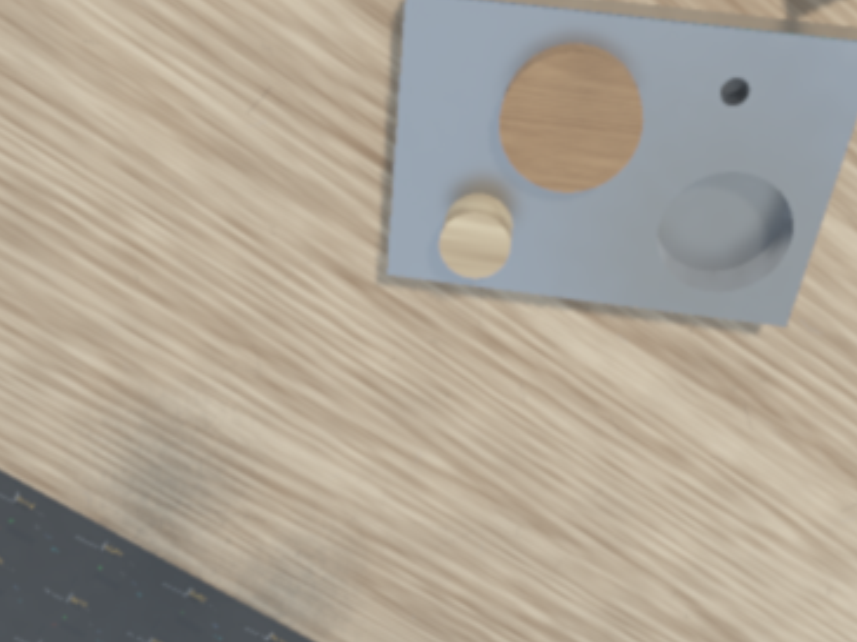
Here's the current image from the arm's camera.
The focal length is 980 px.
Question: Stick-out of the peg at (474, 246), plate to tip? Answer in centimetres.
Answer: roughly 2.0 centimetres

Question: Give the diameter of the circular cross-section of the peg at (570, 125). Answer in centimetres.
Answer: roughly 5.5 centimetres

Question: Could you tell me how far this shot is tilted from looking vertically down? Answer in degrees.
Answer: roughly 30°

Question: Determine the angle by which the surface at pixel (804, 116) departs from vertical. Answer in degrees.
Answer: roughly 90°

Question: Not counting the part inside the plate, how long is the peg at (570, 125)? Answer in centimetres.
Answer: roughly 1.2 centimetres

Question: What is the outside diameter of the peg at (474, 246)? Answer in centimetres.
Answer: roughly 2.9 centimetres

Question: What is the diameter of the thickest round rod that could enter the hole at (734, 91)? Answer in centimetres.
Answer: roughly 1.1 centimetres

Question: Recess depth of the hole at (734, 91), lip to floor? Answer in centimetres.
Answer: roughly 1.6 centimetres

